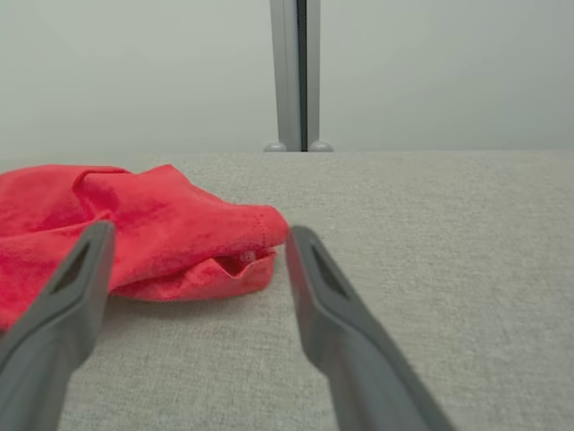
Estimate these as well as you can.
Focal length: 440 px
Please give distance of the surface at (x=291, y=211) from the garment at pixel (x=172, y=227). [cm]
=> 11.6cm
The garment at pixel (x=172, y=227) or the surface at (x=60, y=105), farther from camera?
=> the surface at (x=60, y=105)
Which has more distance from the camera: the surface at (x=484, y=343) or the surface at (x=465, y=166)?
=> the surface at (x=465, y=166)
